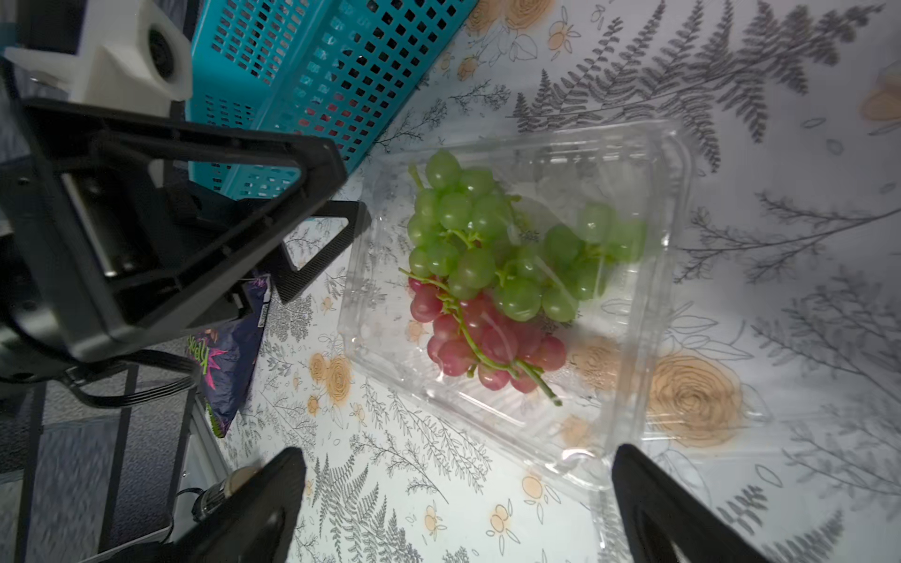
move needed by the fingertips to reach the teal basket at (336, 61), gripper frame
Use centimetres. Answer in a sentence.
Getting the fingertips onto the teal basket requires moving 8.8 cm left, 12.0 cm up and 20.9 cm forward.
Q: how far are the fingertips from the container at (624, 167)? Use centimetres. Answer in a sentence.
The gap from the gripper tips to the container at (624, 167) is around 16.3 cm.
